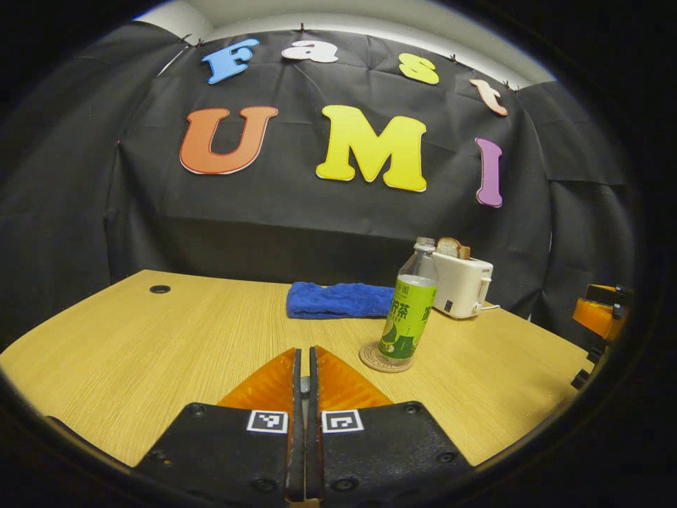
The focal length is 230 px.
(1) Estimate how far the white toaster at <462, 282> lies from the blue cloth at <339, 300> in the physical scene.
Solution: 0.290 meters
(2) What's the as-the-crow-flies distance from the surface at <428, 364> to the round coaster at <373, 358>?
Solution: 0.094 meters
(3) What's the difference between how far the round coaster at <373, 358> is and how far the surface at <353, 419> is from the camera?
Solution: 0.241 meters
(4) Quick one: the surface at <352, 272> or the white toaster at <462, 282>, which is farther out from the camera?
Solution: the surface at <352, 272>
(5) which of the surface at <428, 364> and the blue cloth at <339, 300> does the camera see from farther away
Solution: the blue cloth at <339, 300>
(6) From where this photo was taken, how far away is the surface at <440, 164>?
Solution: 0.636 meters
